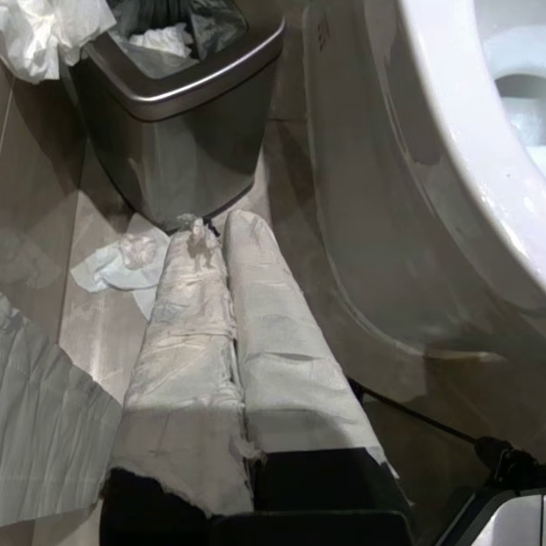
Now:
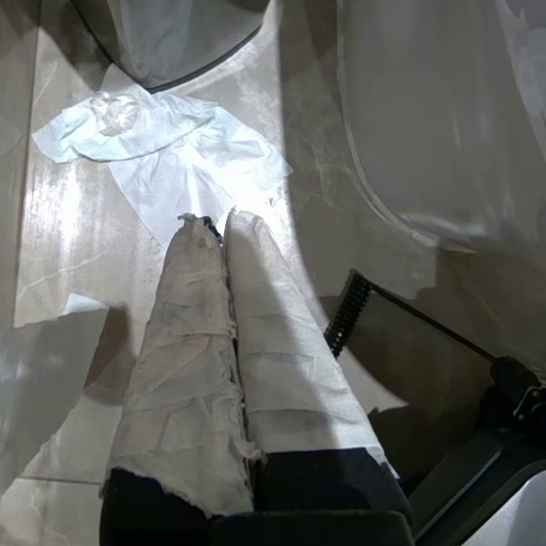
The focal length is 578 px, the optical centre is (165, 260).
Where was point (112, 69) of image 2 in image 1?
[136, 216]
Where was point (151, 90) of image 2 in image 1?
[167, 232]
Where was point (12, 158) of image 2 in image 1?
[53, 290]
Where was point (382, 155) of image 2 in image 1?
[359, 274]
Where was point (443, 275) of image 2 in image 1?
[431, 380]
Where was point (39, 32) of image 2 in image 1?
[79, 193]
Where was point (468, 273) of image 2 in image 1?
[450, 376]
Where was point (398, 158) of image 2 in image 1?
[370, 274]
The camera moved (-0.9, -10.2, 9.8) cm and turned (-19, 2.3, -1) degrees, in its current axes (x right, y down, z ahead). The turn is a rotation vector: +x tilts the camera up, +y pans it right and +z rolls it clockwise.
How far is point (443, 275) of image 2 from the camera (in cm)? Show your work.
Same point in image 1: (431, 380)
Lens distortion: small
Without the rotation = (431, 380) rotated by (19, -2.3, 1) degrees = (399, 190)
Parallax in y = 190 − 275 = -85 px
Pixels from centre = 190 − 260 = -70 px
Depth = (focal length × move down − pixels from centre × move ahead) / parallax = (578 × (-10.2) − (-70) × 9.8) / (-85) = (-5895.6 − (-686)) / (-85) = -5209.6 / (-85) = 61.3 cm
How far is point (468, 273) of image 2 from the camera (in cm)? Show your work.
Same point in image 1: (450, 376)
Lens distortion: small
Without the rotation = (450, 376) rotated by (19, -2.3, 1) degrees = (418, 187)
Parallax in y = 187 − 273 = -86 px
Pixels from centre = 187 − 260 = -73 px
Depth = (focal length × move down − pixels from centre × move ahead) / parallax = (578 × (-10.2) − (-73) × 9.8) / (-86) = (-5895.6 − (-715.4)) / (-86) = -5180.2 / (-86) = 60.2 cm
